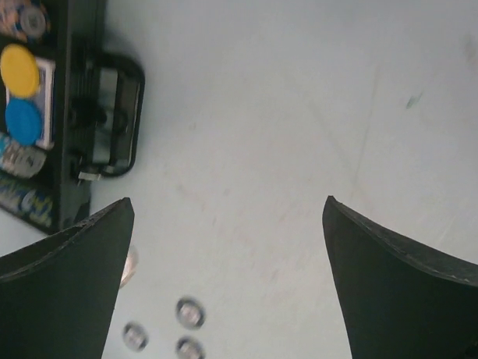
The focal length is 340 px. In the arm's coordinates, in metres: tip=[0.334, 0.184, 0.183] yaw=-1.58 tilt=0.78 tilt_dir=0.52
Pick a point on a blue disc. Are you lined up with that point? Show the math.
Blue disc: at (22, 113)
Spot straight below the gripper: (314, 149)
Gap right in the image ≈ -0.292 m
Gap up in the image ≈ 0.027 m
Image right, in the arm's axes = (cos(yaw), sin(yaw)) = (cos(-1.58), sin(-1.58)) = (-0.009, -1.000)
Image up, in the arm's axes = (-sin(yaw), cos(yaw)) = (1.000, -0.009)
Move = gap right × image right + gap up × image up = -0.292 × (-0.009, -1.000) + 0.027 × (1.000, -0.009) = (0.030, 0.292) m
Goal = tip + move = (0.334, 0.184) + (0.030, 0.292) = (0.364, 0.476) m
Distance to move = √(0.030² + 0.292²) = 0.294 m
Lined up (within 0.02 m)? 0.294 ≥ 0.02, so no
